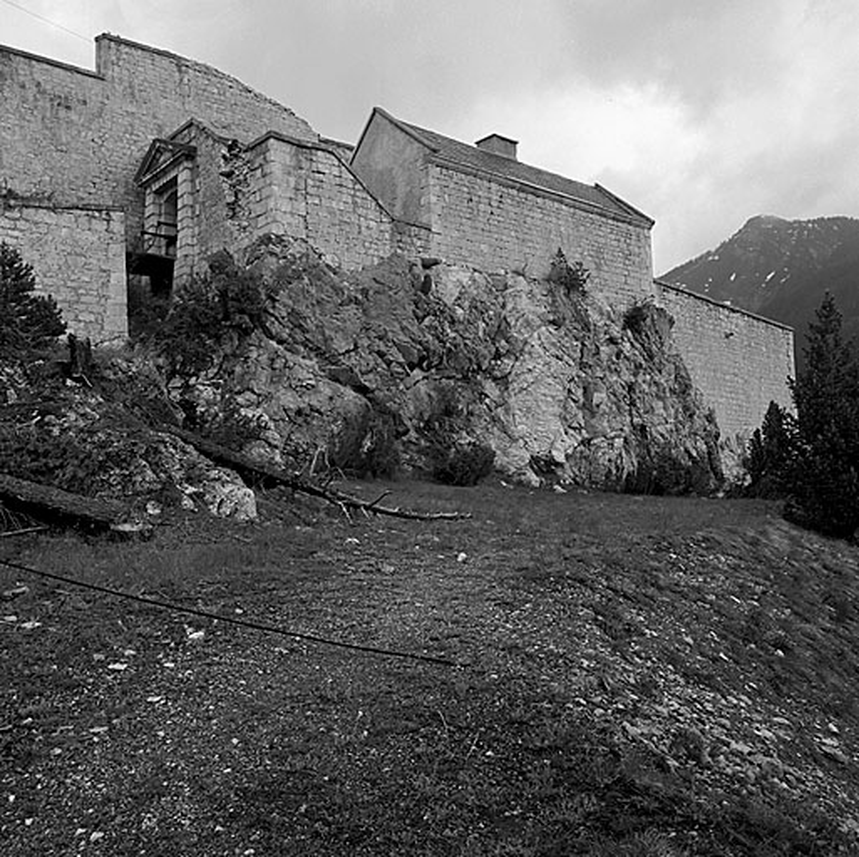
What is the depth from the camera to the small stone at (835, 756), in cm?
643.0
